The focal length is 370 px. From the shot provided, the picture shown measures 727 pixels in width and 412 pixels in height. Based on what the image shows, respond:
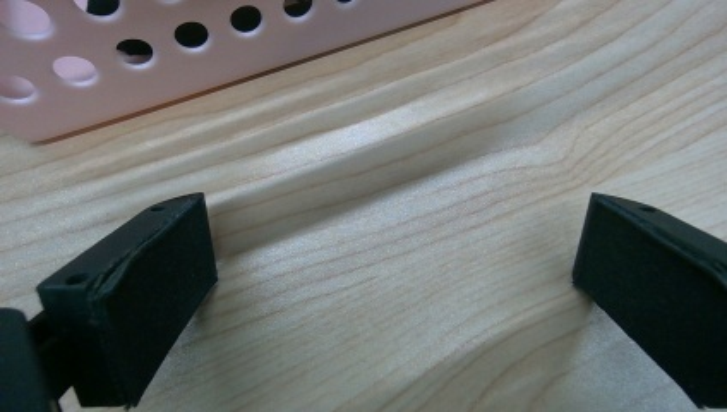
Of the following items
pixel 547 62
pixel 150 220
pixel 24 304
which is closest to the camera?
pixel 150 220

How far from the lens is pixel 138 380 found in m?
0.062

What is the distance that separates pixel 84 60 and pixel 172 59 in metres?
0.020

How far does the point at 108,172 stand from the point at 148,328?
6.6cm

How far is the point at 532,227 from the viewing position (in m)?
0.102

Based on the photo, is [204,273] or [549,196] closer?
[204,273]

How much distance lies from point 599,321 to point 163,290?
100mm

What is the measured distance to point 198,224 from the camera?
7.9 centimetres

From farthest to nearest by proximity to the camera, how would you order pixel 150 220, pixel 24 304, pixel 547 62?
pixel 547 62, pixel 24 304, pixel 150 220

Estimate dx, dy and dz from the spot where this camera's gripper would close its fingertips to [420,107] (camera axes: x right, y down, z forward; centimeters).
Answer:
(0.8, -3.9, 0.4)

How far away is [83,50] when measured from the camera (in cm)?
9.0

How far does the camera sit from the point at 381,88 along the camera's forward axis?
12.0cm

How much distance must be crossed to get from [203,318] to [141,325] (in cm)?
3.2

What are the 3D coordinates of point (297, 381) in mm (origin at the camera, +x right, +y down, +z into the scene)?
(-16, 41, 88)

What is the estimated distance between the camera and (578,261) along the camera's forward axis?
0.303ft

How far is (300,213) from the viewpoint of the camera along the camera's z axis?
10.4cm

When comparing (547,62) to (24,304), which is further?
(547,62)

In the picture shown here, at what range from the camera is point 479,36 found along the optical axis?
0.130 m

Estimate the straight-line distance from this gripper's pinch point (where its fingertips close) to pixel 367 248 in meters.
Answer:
0.016

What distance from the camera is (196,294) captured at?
7.8cm

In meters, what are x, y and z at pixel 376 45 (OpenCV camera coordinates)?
(0.004, -0.055, 0.127)

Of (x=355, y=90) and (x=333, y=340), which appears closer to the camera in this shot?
(x=333, y=340)

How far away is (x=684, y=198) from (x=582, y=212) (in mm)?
31

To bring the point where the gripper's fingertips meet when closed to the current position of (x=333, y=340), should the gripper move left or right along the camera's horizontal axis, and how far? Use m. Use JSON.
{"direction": "left", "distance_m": 0.017}

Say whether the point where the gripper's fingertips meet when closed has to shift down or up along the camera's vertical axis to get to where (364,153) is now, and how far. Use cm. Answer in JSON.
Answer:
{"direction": "up", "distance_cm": 2.3}

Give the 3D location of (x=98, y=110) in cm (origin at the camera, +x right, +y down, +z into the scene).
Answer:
(-7.7, -2.8, 10.8)

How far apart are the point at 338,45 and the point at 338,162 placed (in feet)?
0.138
